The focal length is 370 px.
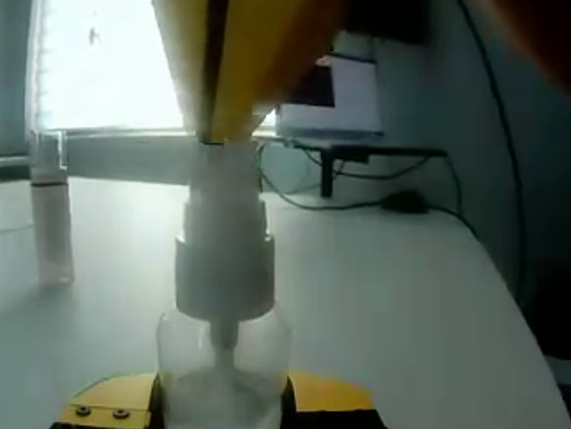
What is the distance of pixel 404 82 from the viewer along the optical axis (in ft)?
3.34

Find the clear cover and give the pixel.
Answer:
(48,158)

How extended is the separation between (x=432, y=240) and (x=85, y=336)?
417mm

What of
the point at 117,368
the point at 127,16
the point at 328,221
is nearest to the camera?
the point at 117,368

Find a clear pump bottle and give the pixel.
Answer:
(219,422)

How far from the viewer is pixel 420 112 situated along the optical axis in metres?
1.01

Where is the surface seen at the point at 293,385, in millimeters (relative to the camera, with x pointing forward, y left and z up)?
(96, -4, -47)

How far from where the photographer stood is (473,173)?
91.5 cm

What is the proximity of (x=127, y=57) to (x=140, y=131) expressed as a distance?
0.37 m

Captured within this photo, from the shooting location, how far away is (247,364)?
0.259 ft

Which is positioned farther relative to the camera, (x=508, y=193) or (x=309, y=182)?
(x=309, y=182)

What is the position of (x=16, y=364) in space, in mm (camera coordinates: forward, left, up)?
(143, 133, -79)

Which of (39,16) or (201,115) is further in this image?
(39,16)

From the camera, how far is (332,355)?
0.641 ft

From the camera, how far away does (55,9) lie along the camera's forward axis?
5.319 ft

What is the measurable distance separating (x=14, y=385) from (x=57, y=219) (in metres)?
0.14

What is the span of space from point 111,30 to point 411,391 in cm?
185.9

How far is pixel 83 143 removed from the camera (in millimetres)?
1617

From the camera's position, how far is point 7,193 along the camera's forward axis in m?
0.70
